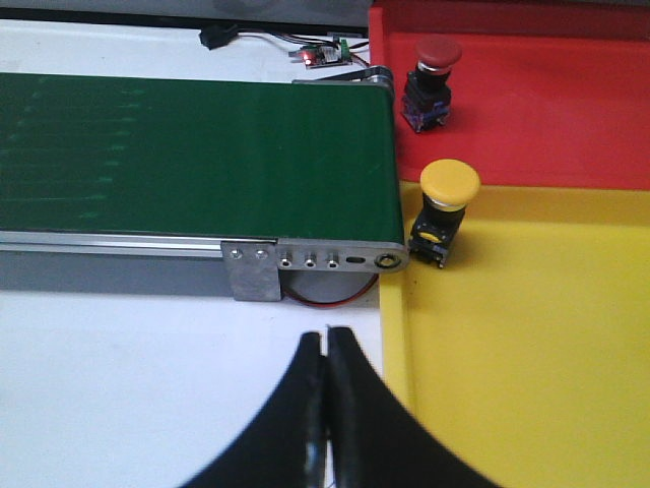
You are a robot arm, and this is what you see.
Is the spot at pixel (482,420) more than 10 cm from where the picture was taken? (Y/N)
Y
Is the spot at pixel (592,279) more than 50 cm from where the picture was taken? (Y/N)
N
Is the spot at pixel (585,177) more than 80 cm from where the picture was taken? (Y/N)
N
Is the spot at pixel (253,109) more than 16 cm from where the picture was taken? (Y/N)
Y
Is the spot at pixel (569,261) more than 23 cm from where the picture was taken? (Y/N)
Y
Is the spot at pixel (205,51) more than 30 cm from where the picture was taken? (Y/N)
Y
